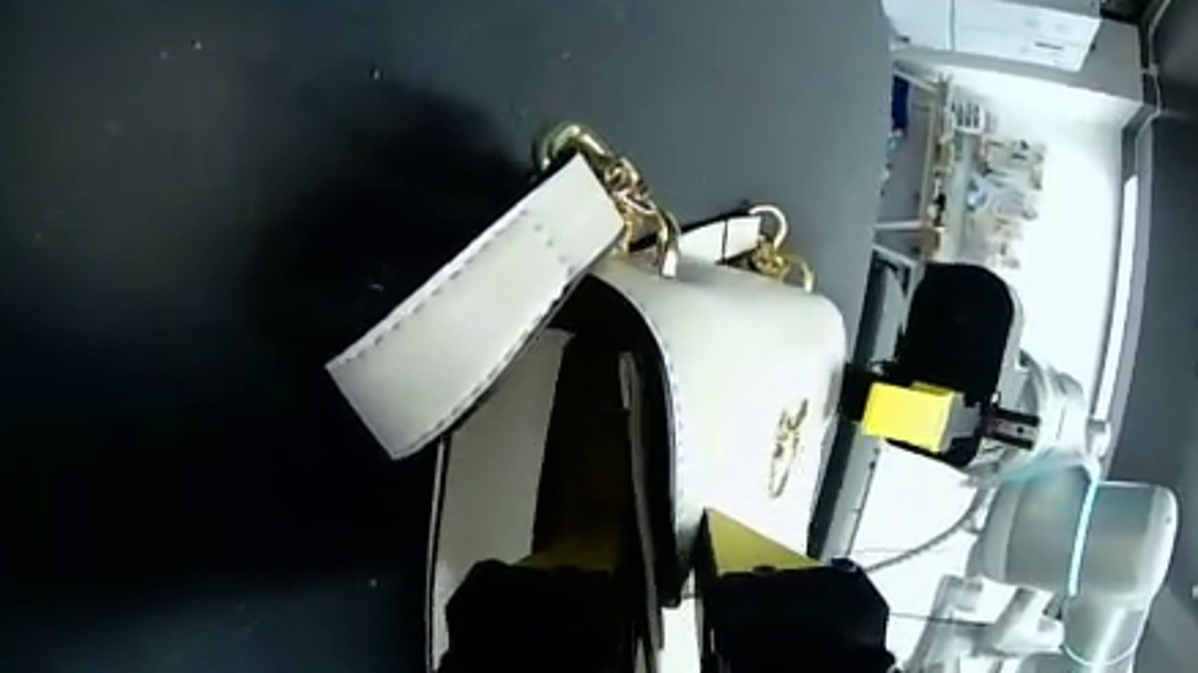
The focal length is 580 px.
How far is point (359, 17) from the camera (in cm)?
7.9
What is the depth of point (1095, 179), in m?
3.811
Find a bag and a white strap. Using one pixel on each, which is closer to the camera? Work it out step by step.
Bag: pixel (726, 348), depth ≈ 12.5 cm
White strap: pixel (428, 362), depth ≈ 7.4 cm
Comparison: 7.4 < 12.5
Closer: white strap
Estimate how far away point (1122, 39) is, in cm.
311.8
